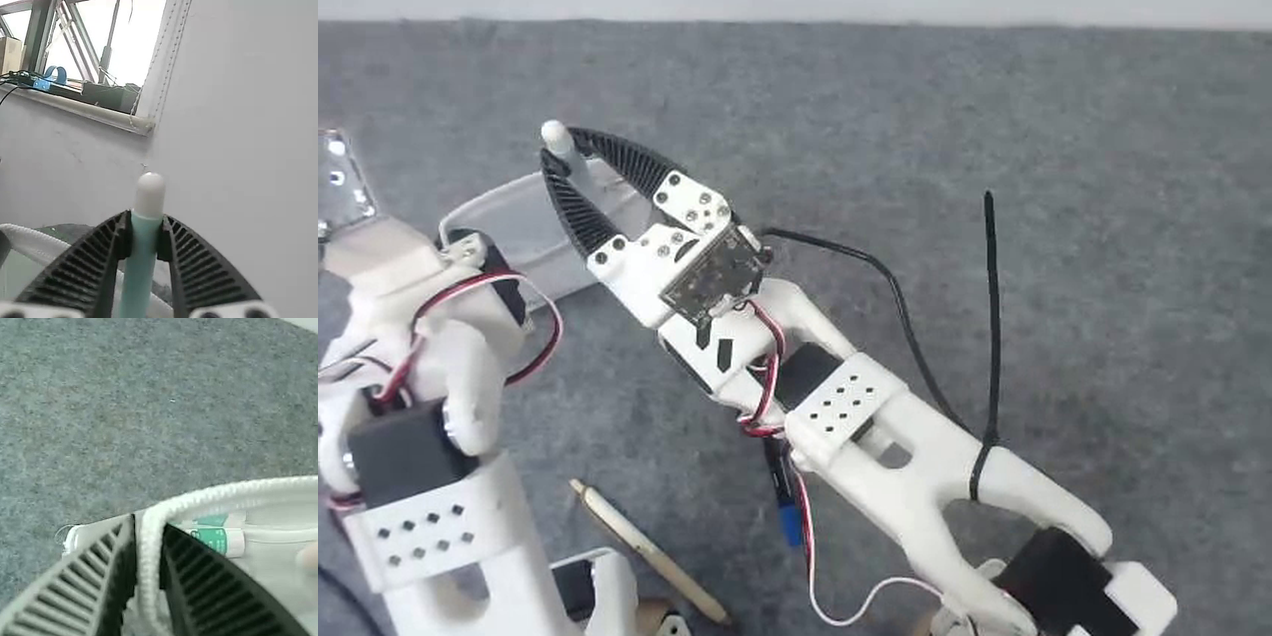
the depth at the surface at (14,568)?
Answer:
298 mm
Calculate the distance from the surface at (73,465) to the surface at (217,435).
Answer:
112 mm
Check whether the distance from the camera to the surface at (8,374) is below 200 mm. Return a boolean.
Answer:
false
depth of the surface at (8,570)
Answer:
297 mm
